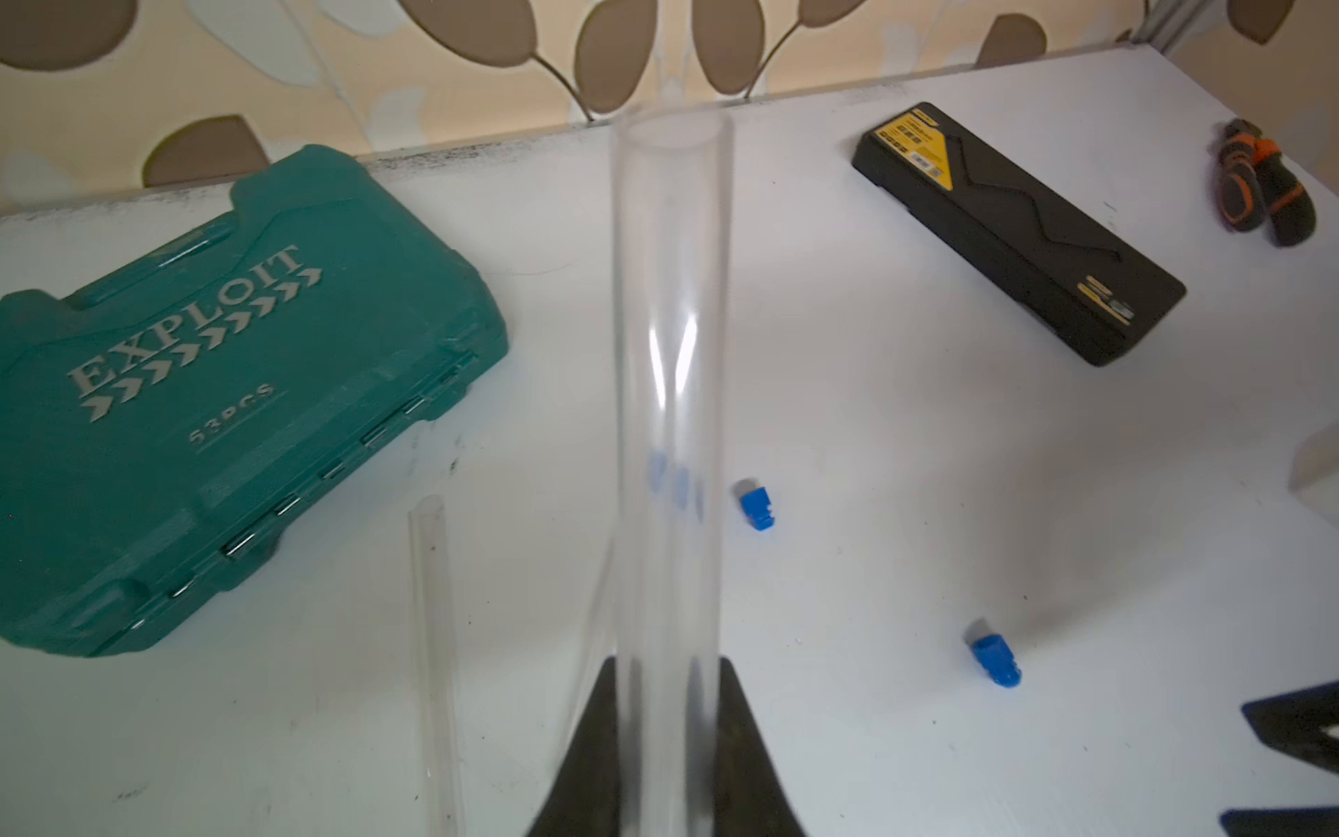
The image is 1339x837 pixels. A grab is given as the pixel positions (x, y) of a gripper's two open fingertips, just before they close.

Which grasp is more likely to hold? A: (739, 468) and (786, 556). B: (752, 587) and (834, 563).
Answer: A

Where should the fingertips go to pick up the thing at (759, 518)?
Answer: [[741, 534], [768, 488]]

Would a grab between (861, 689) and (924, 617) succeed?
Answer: No

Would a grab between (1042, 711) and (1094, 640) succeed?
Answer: No

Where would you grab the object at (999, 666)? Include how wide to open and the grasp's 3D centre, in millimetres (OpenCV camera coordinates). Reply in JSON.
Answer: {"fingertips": [[970, 683], [1015, 642]], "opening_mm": 35, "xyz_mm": [168, 118, 240]}

